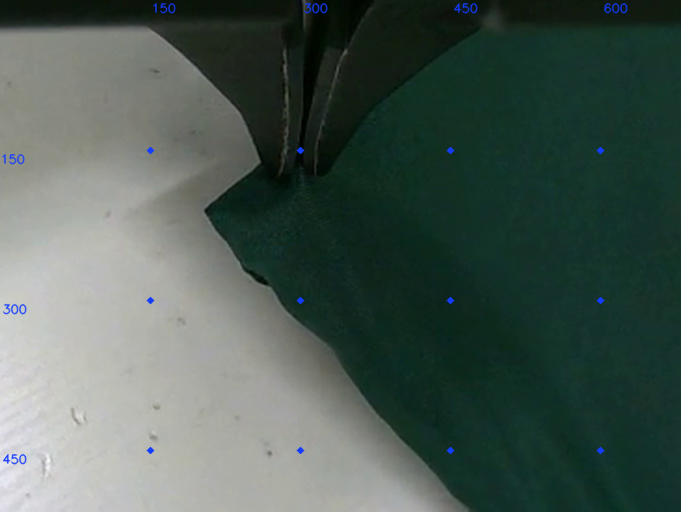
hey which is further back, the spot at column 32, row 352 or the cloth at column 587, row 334 The cloth at column 587, row 334 is farther.
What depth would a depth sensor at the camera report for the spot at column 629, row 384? 236 mm.
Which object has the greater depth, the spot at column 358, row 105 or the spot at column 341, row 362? The spot at column 341, row 362 is further.
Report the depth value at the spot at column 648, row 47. Roughly 267 mm.
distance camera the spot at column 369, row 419 Approximately 204 mm.
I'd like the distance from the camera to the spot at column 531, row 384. 213 mm from the camera.
